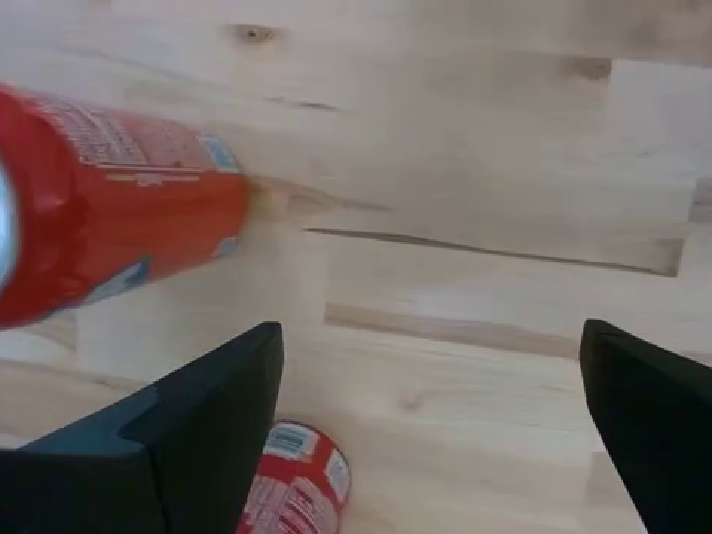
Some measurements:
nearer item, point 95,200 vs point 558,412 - Point 95,200.
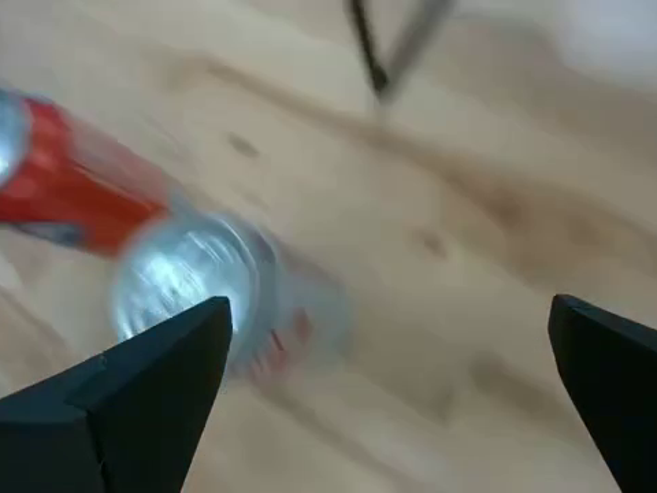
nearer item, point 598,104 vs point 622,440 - Point 622,440.
